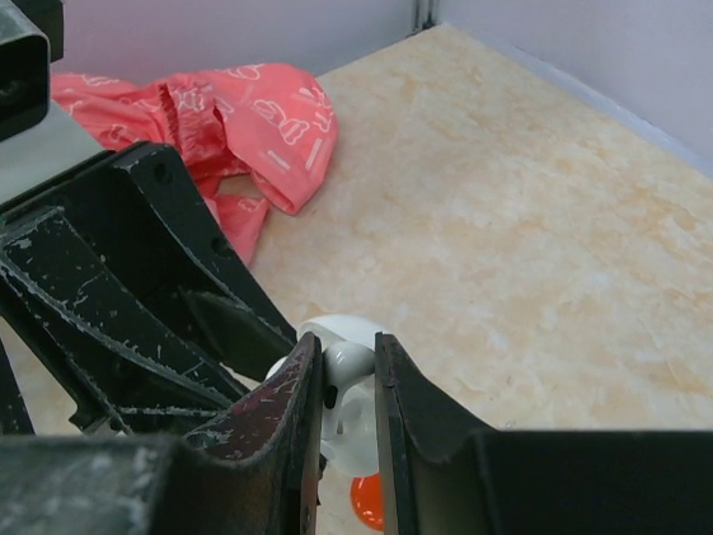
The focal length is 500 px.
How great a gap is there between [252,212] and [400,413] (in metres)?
0.45

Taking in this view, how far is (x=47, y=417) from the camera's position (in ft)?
1.35

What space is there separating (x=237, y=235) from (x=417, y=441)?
0.44 meters

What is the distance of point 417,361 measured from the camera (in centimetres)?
43.1

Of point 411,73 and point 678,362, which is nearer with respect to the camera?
point 678,362

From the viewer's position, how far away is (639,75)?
0.59 m

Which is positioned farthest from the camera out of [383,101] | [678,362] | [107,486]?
[383,101]

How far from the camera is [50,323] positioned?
15.8 centimetres

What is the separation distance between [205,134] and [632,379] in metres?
0.45

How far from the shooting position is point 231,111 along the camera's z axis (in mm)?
504

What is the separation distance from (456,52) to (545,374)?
506mm

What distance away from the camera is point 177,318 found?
19.7cm

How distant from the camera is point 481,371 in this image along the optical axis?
42.3 cm

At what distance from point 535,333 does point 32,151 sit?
39.8 centimetres

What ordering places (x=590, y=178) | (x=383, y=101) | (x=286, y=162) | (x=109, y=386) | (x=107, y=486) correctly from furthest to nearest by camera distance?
1. (x=383, y=101)
2. (x=590, y=178)
3. (x=286, y=162)
4. (x=109, y=386)
5. (x=107, y=486)

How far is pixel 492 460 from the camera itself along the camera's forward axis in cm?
3.4

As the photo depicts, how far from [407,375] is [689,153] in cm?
62.4

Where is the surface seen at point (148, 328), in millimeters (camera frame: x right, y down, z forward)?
(-67, 20, 160)

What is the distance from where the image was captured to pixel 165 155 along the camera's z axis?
6.90 inches

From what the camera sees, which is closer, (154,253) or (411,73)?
(154,253)

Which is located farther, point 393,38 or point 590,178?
point 393,38

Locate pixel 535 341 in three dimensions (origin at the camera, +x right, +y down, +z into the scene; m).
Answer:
(0.160, 0.066, 0.439)

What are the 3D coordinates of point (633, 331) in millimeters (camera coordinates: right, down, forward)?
(251, 58, 441)
